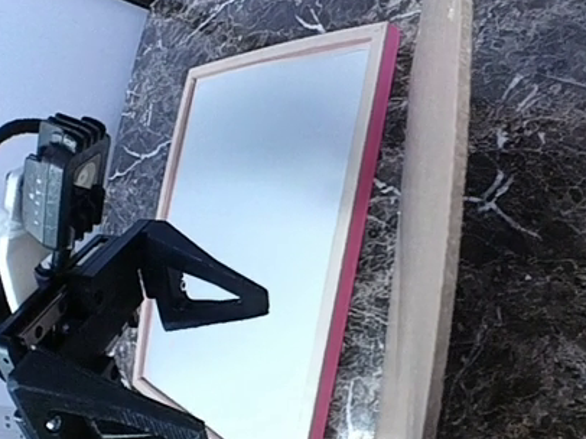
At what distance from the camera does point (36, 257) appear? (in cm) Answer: From where the picture was taken, point (36, 257) is about 21.6 centimeters away.
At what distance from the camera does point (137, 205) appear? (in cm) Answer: From where the picture was taken, point (137, 205) is about 73.3 centimeters away.
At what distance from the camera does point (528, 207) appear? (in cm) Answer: From where the picture was taken, point (528, 207) is about 30.2 centimeters away.
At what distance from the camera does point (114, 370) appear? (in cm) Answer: From where the picture was taken, point (114, 370) is about 24.6 centimeters away.
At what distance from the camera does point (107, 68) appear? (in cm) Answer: From where the picture was taken, point (107, 68) is about 88.7 centimeters away.
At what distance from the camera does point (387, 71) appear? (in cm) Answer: From where the picture was taken, point (387, 71) is about 40.3 centimeters away.
